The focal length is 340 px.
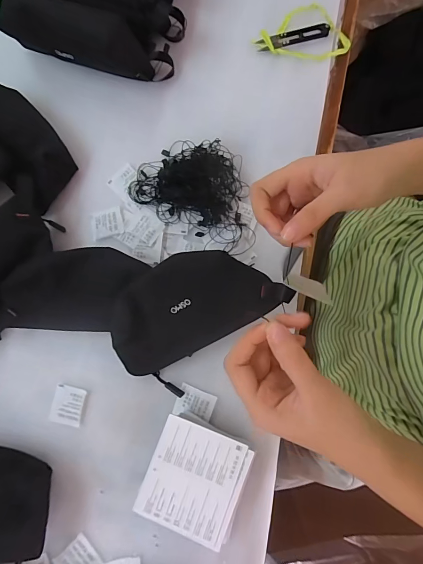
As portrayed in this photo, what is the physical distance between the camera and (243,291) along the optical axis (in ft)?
1.099

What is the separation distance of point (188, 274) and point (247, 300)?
0.065 meters

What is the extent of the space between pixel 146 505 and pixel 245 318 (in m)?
0.216

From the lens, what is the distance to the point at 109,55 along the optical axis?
16.48 inches

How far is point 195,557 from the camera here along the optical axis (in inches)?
15.50

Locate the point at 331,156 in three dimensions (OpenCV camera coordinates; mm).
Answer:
(97, -101, 256)

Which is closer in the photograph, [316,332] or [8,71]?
[316,332]

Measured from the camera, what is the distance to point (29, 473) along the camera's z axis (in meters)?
0.387

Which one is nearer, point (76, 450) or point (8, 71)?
point (76, 450)

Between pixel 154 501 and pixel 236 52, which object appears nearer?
pixel 154 501

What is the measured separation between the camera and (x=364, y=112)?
2.952 feet

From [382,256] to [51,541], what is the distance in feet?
1.571

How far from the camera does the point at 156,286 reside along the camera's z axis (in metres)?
0.354

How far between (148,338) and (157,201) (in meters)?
0.171

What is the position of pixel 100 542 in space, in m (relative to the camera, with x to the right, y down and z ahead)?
(-0.118, 0.281, 0.406)

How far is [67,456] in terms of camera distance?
1.362ft

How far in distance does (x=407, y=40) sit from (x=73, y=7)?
31.46 inches

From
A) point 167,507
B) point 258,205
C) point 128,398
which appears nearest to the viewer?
point 258,205

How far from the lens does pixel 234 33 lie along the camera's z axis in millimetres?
458

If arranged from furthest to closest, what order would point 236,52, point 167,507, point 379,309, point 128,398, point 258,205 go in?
point 236,52
point 128,398
point 167,507
point 379,309
point 258,205

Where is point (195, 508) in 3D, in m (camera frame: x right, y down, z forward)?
(-0.015, 0.230, 0.371)

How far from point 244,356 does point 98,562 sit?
12.98 inches

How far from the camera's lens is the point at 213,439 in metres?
0.376
